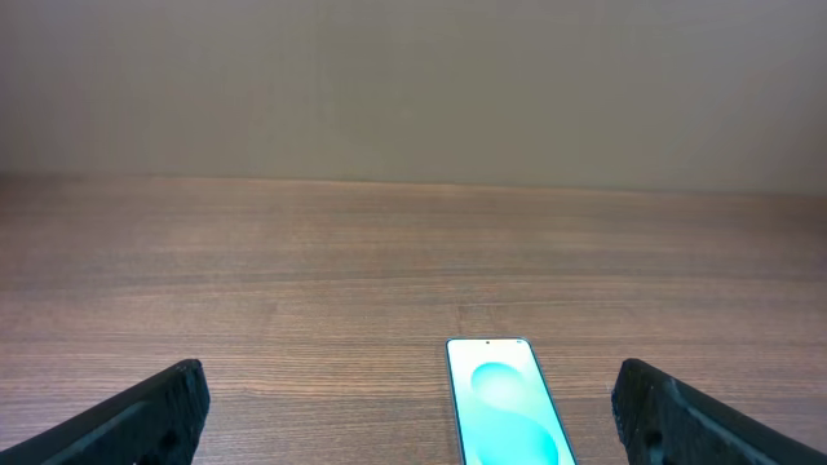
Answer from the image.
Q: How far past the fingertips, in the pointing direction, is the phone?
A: Roughly 11.9 cm.
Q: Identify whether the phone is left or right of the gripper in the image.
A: Right.
